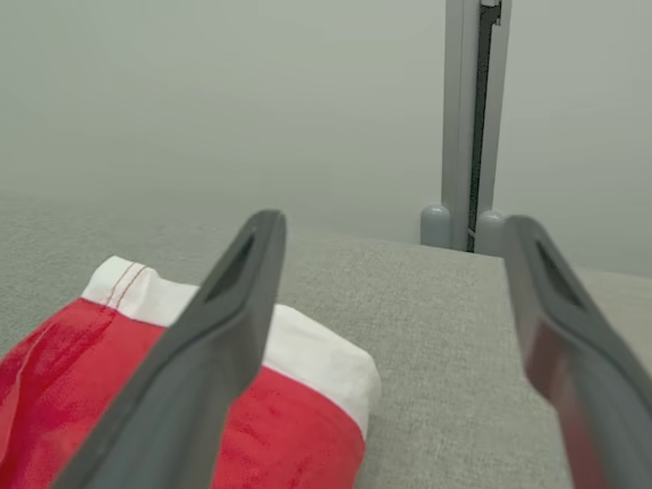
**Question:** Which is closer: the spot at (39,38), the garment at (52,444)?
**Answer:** the garment at (52,444)

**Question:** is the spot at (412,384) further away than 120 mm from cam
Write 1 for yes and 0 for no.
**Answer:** 1

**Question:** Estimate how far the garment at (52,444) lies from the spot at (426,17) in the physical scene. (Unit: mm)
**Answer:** about 511 mm

